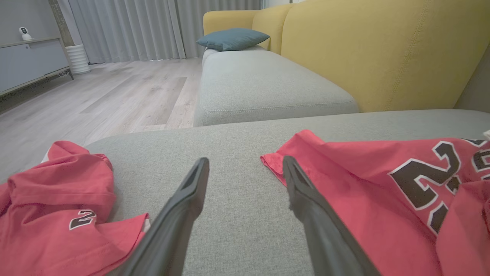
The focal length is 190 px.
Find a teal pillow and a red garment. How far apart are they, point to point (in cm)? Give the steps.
Teal pillow: pixel (237, 38), depth: about 151.5 cm
Red garment: pixel (369, 175), depth: about 19.7 cm
Gap in the image plane: about 92.9 cm
Depth gap = 151.5 - 19.7 = 131.8 cm
Distance = sqrt(gap in the image plane^2 + depth gap^2) = sqrt(92.9^2 + 131.8^2) = 161.3 cm
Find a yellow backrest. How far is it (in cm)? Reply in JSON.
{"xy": [397, 50], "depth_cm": 52.6}
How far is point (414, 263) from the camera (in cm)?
15.8
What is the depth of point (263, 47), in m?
1.709
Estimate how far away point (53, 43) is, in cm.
201.7
